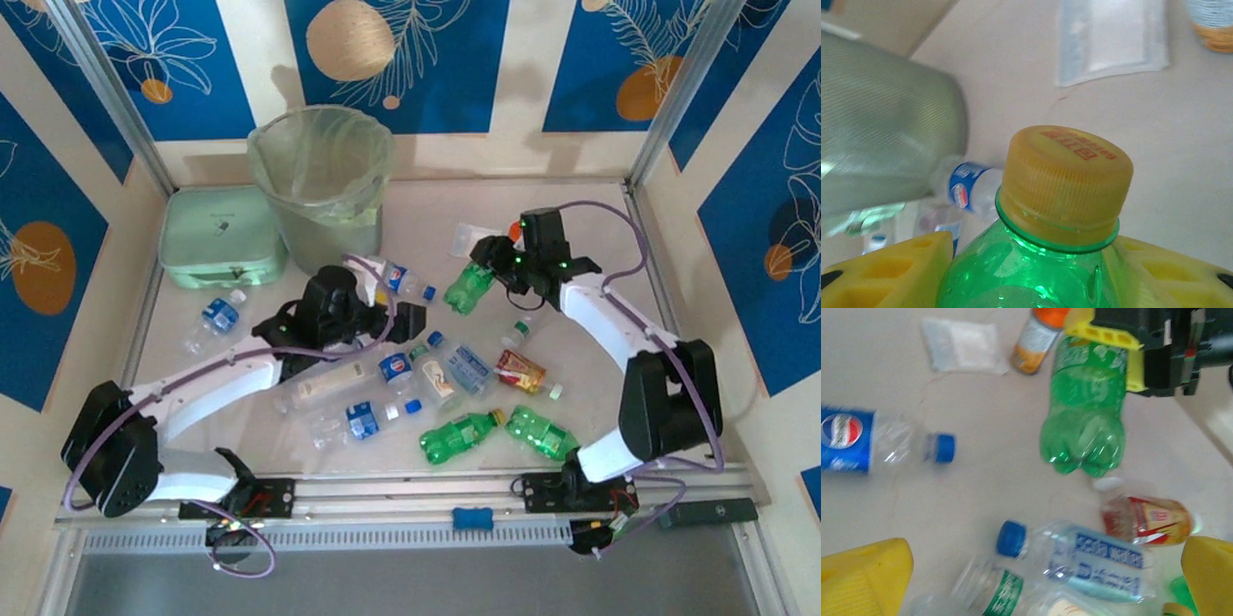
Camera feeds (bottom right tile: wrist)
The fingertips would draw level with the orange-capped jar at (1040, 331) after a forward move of 13in.
